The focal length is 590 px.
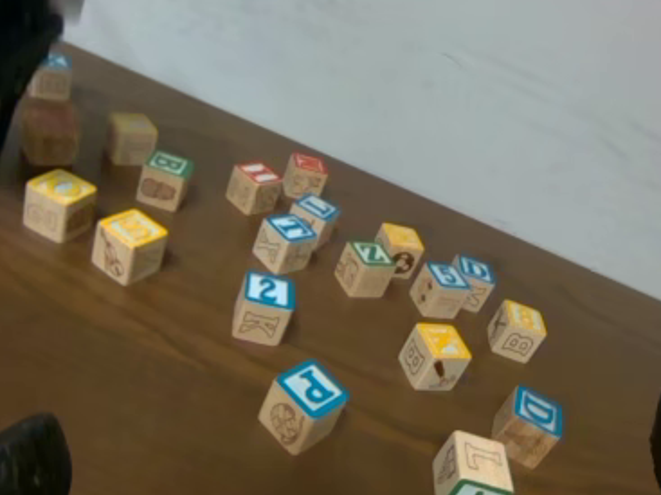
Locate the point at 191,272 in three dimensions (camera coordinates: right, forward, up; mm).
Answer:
(-90, 388, -17)

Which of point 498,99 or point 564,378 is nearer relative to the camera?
point 564,378

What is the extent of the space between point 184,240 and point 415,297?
0.580 feet

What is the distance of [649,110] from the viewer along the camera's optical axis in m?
0.538

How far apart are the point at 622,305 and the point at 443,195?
214 millimetres

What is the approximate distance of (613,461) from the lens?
0.380 metres

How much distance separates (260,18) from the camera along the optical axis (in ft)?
1.896

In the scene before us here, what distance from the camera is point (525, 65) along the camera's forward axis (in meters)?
0.544

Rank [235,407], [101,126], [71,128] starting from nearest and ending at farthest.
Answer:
[235,407] < [71,128] < [101,126]

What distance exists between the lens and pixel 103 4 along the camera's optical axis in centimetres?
60.4

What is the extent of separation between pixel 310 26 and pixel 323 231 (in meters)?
0.237

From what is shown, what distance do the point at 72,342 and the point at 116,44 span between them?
0.419 metres

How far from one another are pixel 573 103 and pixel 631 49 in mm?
67

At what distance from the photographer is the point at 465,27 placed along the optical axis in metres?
0.541

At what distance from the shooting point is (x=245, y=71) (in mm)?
605

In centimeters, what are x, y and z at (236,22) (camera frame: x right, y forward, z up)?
(-9.2, 58.5, 22.4)

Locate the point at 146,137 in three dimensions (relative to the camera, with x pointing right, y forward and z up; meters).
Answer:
(-0.142, 0.460, 0.085)

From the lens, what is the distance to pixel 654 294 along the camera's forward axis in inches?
24.43

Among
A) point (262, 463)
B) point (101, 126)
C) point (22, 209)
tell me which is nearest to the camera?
point (262, 463)

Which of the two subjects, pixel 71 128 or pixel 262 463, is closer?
pixel 262 463

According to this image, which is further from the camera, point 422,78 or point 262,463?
point 422,78

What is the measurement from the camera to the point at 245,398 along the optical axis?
1.042 feet

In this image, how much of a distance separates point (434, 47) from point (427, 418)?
0.360m
